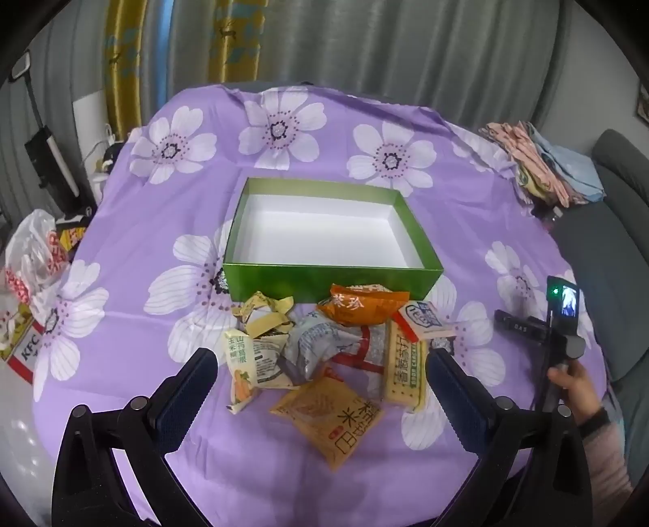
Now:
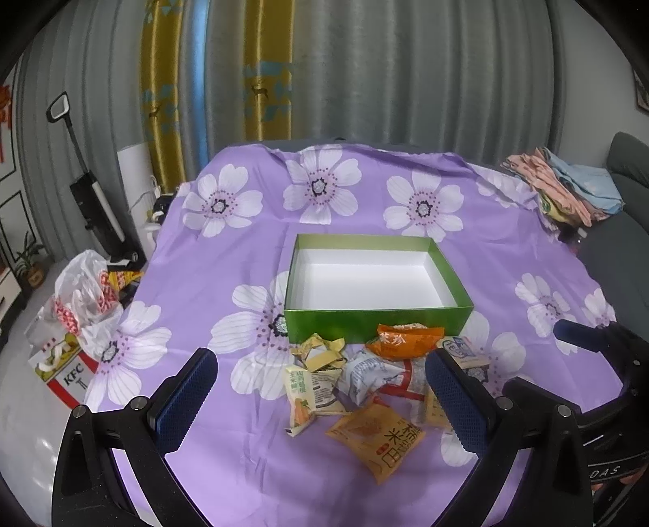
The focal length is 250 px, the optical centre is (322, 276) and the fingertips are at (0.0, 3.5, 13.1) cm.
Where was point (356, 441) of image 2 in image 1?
[305, 423]
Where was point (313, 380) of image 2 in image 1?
[254, 348]
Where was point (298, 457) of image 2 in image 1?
[242, 438]
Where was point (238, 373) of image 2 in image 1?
[175, 337]
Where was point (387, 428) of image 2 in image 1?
[341, 407]
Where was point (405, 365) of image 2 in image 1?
[362, 332]
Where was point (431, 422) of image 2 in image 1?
[391, 400]
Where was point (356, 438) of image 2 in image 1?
[305, 419]
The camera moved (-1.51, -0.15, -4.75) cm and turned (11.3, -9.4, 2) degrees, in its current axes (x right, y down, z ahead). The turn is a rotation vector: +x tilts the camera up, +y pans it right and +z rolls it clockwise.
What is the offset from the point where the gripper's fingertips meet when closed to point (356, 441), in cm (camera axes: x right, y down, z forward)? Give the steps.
In image 1: (305, 423)
Lens distortion: too large to triangulate
Depth by eye ≈ 21.3 cm
Right of the camera ≈ 3.5 cm
Down from the camera ≈ 16.8 cm
Offset = (right, down, depth) - fingertips = (3.5, 16.8, 21.3) - (0.0, 3.5, 13.1) = (3.5, 13.3, 8.2) cm
Between the fingers? no
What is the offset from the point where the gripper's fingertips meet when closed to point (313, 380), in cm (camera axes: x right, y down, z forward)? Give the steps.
In image 1: (254, 348)
Lens distortion: too large to triangulate
Depth by eye ≈ 26.8 cm
Right of the camera ≈ -1.0 cm
Down from the camera ≈ 11.8 cm
Offset = (right, down, depth) - fingertips = (-1.0, 11.8, 26.8) - (0.0, 3.5, 13.1) = (-1.0, 8.3, 13.7) cm
Between the fingers? no
